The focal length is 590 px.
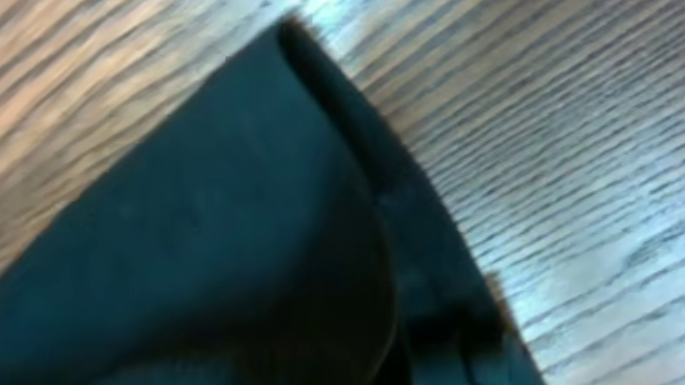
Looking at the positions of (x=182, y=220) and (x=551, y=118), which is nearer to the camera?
(x=551, y=118)

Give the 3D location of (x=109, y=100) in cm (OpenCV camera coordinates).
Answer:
(-6.1, -2.4, 15.5)

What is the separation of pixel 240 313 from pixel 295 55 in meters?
0.075

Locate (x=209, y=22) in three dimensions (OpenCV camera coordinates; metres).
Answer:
(-0.032, -0.040, 0.141)

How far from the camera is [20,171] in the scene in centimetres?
17.0

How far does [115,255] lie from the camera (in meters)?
0.166

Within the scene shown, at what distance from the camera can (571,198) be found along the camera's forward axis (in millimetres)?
146

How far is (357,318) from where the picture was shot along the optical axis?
161 millimetres

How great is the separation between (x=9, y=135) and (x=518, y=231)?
0.467 feet

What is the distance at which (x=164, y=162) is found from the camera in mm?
154

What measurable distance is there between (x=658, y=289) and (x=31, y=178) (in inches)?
6.94

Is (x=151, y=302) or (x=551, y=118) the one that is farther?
(x=151, y=302)

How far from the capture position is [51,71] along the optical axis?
15.4cm

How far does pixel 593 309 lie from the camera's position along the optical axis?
15.9cm

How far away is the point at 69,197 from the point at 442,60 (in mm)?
113

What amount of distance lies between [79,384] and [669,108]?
18.6 cm

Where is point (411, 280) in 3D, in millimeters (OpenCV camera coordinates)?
(18, 24, 157)

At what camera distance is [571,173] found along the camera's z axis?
0.469 ft

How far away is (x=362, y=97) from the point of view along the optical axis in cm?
14.2

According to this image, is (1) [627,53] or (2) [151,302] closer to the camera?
(1) [627,53]

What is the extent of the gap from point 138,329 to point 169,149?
6.0 centimetres
